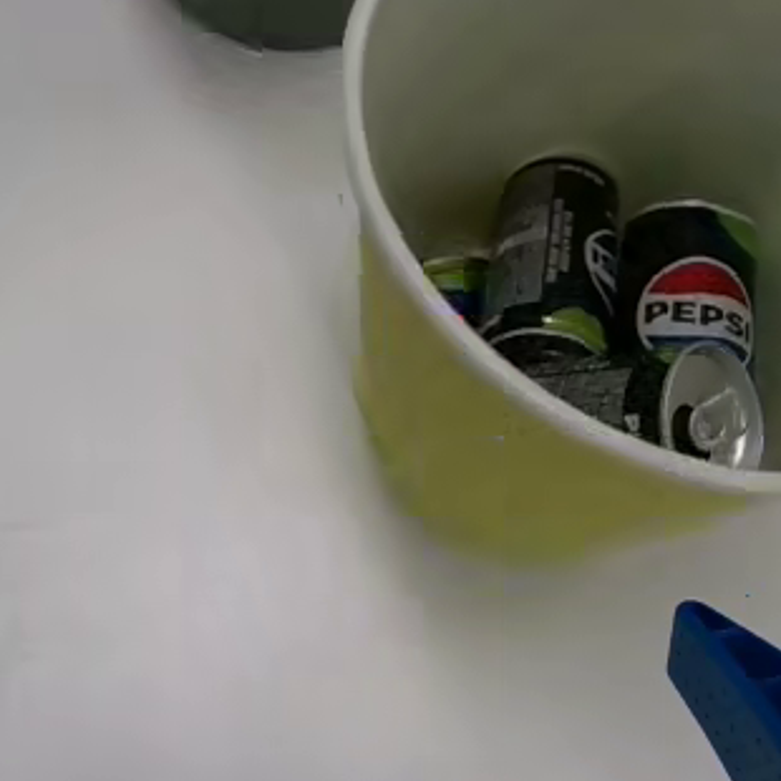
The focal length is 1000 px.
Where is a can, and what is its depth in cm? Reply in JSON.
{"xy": [681, 273], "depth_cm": 37.4}
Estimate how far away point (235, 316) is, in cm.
47.6
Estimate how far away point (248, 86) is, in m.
0.526
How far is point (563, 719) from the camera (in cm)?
41.3
